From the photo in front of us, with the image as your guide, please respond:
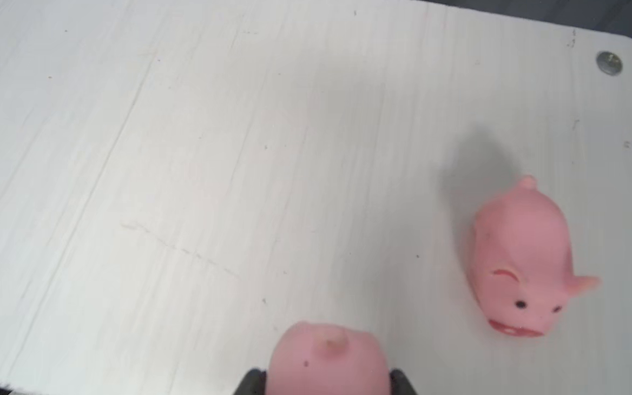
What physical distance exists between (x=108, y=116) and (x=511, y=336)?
18.5 cm

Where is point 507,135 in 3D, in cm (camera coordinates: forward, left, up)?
(15.9, -8.5, 2.6)

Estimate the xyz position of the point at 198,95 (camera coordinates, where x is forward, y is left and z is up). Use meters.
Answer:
(0.168, 0.054, 0.044)

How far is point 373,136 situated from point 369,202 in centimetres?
2.9

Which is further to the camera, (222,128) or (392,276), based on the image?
(222,128)

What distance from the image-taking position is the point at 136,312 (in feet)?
0.45

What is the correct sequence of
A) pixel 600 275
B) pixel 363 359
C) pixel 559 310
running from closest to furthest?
pixel 363 359, pixel 559 310, pixel 600 275

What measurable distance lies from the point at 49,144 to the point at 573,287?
8.17 inches

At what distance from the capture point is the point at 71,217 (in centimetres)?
14.9

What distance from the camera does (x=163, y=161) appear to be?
0.16 m

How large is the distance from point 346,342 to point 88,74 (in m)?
0.17

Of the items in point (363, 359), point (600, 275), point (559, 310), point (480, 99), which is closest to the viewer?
point (363, 359)

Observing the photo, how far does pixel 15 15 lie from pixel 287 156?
15.9 cm

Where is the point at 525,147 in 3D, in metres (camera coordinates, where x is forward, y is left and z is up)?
(0.156, -0.092, 0.021)

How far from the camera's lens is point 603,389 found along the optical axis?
125 millimetres

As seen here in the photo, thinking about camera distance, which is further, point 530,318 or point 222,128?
point 222,128

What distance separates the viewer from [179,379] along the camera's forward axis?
0.13 m

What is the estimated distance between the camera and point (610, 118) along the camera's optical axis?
0.527 feet

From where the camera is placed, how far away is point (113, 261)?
0.469 feet

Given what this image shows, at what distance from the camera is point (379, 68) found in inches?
6.75

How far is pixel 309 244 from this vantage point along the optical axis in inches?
5.65

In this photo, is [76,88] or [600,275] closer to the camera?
[600,275]

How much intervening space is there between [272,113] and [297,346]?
0.352 feet
